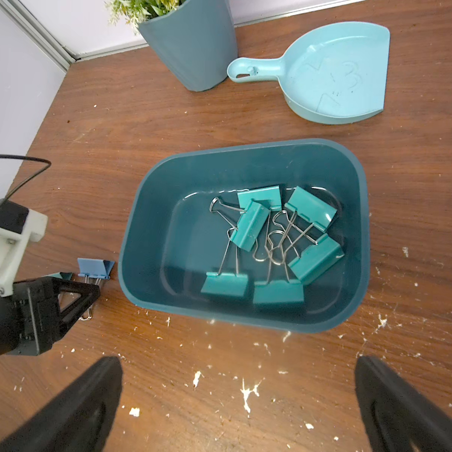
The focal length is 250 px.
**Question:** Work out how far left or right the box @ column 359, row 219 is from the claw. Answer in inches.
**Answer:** right 4.5

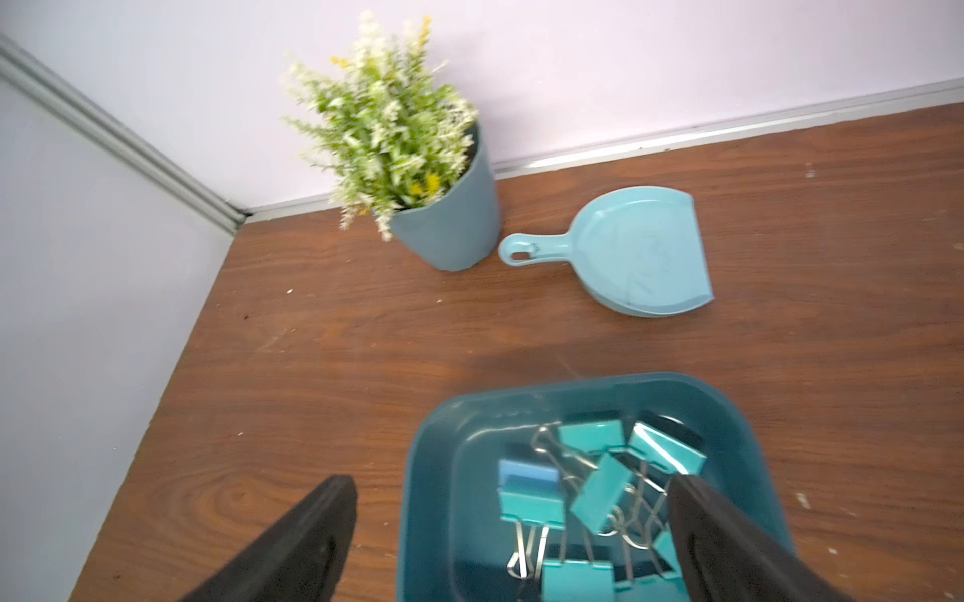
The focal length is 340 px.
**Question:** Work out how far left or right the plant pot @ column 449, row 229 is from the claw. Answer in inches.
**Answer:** left 1.8

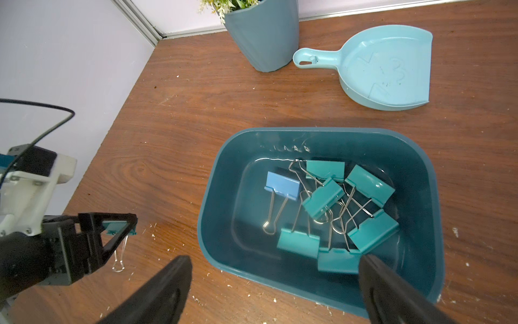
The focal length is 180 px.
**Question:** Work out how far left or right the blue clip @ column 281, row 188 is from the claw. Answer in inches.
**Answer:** right 0.9

